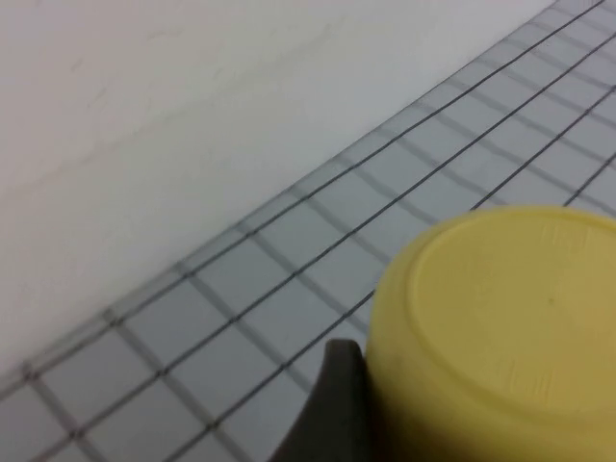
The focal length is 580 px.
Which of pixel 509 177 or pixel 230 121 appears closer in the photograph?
pixel 230 121

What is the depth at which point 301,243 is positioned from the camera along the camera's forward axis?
1.331 feet

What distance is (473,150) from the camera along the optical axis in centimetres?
48.4

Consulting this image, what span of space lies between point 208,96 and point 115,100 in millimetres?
59

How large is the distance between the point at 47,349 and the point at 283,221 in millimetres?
172

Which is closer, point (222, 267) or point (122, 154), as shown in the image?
point (122, 154)

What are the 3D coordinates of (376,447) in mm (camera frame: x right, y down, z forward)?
(9, 28, 80)

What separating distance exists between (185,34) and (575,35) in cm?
47.6

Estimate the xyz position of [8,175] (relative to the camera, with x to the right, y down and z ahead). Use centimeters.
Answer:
(-14.0, -2.9, 27.3)

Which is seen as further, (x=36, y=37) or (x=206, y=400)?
(x=206, y=400)

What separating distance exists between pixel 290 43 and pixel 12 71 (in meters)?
0.166

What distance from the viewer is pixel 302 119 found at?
410 millimetres

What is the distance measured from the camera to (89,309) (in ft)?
1.188

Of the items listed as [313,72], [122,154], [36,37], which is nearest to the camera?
[36,37]

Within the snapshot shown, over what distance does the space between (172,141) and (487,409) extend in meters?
0.284

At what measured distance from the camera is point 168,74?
0.990ft

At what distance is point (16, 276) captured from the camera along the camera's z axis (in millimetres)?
312

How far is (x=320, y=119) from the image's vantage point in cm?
42.6

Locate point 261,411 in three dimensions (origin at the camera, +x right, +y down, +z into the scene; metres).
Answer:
(-0.026, 0.095, 0.320)

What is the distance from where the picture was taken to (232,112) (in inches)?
13.88

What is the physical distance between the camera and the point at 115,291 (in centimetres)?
36.9

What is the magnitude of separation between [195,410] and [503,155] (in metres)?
0.317

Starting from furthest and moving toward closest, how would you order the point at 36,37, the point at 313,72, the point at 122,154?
1. the point at 313,72
2. the point at 122,154
3. the point at 36,37
